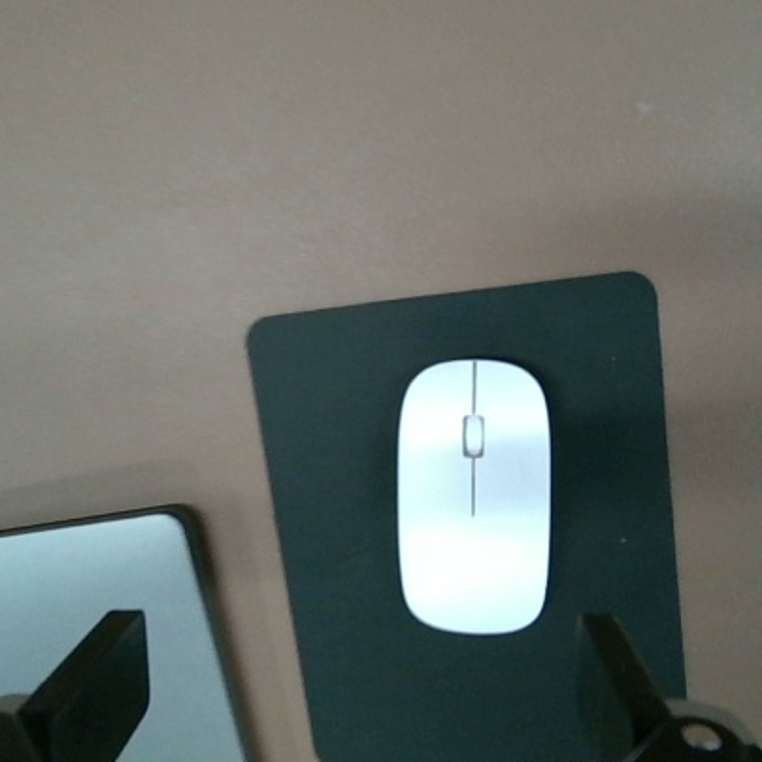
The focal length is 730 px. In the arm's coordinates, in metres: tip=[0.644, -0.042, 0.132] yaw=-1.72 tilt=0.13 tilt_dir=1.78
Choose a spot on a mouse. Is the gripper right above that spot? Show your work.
Mouse: at (474, 451)
Spot straight below the gripper: (421, 491)
Error right in the picture ≈ 0.021 m
Error up in the picture ≈ 0.016 m
Picture right, in the arm's axes = (cos(yaw), sin(yaw)) = (cos(-1.72), sin(-1.72)) = (-0.149, -0.989)
Picture up, in the arm's axes = (-sin(yaw), cos(yaw)) = (0.989, -0.149)
Move = error right × picture right + error up × picture up = 0.021 × (-0.149, -0.989) + 0.016 × (0.989, -0.149) = (0.013, -0.023) m
Target = tip + move = (0.644, -0.042) + (0.013, -0.023) = (0.657, -0.065) m
Distance to move = √(0.013² + (-0.023)²) = 0.026 m
Lined up (within 0.02 m)? 0.026 ≥ 0.02, so no
